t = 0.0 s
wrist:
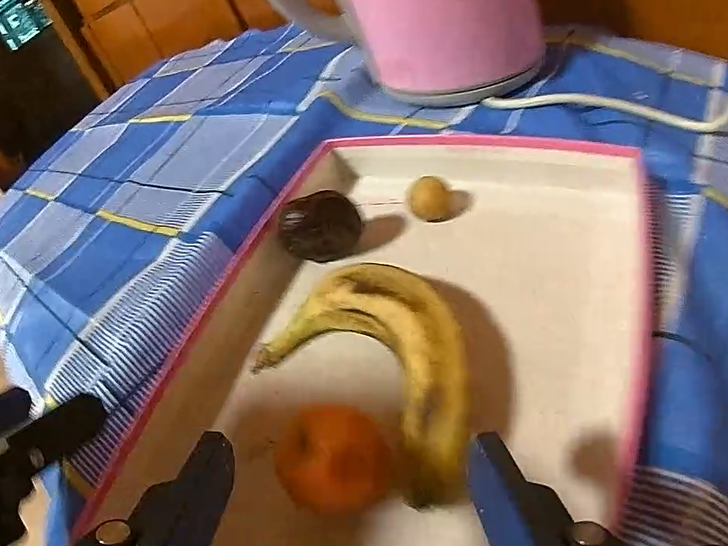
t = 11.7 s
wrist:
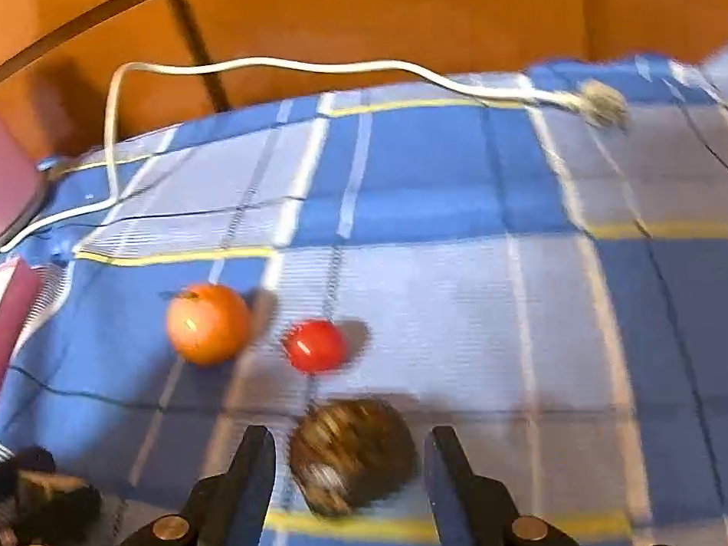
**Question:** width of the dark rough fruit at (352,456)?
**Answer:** Roughly 45mm

